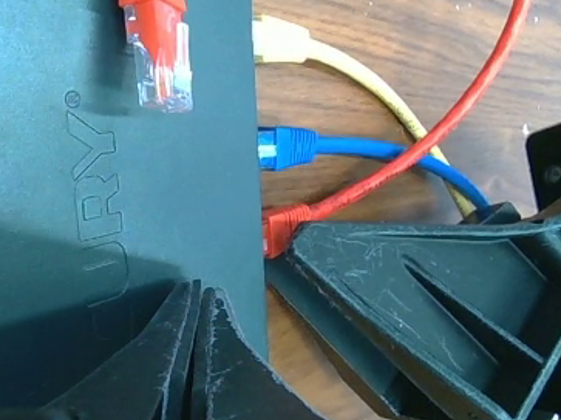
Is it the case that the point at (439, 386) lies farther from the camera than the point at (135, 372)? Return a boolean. True
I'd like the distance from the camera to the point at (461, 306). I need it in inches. 7.2 in.
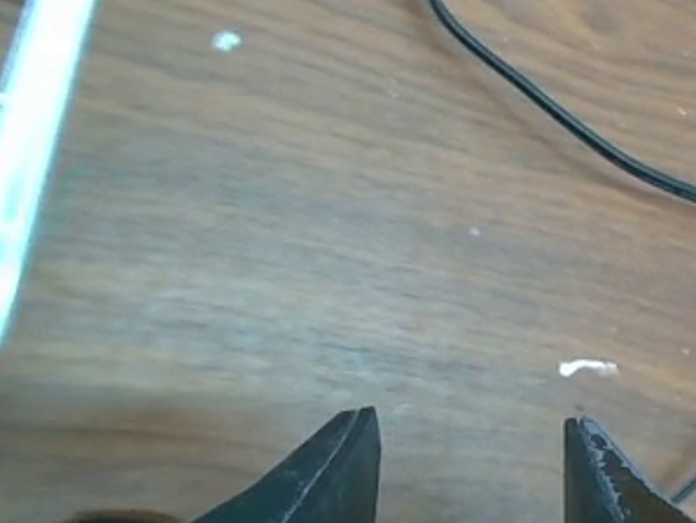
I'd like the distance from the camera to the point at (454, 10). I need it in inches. 11.0 in.
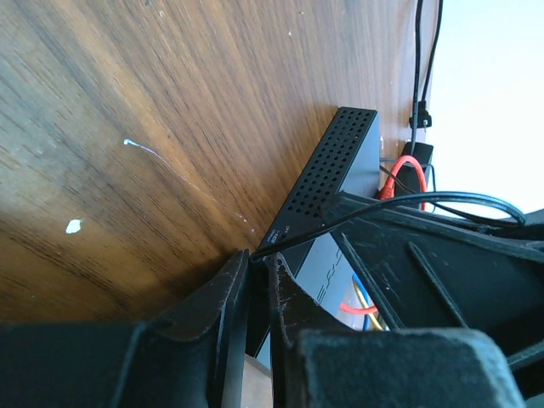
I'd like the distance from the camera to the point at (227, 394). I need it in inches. 3.5 in.
